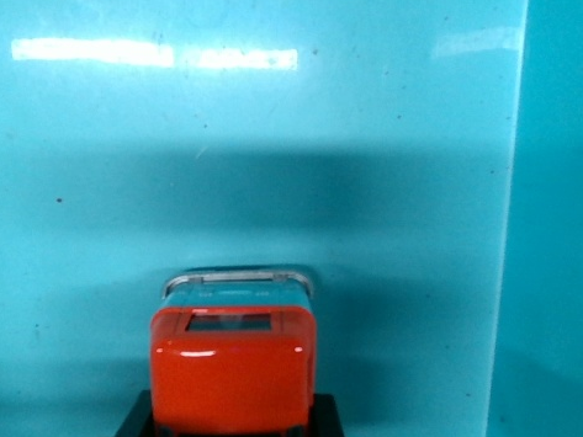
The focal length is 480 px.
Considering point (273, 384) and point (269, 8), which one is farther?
point (269, 8)

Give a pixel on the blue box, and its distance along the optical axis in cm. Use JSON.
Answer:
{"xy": [244, 147], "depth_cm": 16.8}

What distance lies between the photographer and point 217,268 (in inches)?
6.88

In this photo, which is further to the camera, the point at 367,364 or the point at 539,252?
the point at 367,364

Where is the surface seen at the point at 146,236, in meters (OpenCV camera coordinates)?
(-0.053, 0.007, 0.170)

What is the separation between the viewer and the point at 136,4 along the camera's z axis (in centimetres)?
15.5

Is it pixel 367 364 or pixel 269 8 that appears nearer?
pixel 269 8

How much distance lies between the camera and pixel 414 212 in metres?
0.179

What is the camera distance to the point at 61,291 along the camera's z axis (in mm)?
170

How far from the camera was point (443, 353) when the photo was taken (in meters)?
0.192

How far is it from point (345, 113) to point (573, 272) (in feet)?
0.295

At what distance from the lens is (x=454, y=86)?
17.2 cm

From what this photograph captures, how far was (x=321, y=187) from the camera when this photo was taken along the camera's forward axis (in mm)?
173

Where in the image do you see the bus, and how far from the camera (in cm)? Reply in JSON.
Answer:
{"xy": [232, 424], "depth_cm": 12.3}

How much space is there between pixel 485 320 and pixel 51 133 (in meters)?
0.176

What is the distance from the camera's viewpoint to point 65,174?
0.163 metres

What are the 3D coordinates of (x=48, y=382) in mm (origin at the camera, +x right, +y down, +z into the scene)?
(-94, 63, 176)

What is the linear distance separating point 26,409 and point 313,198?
138 millimetres

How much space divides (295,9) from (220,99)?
0.038 metres
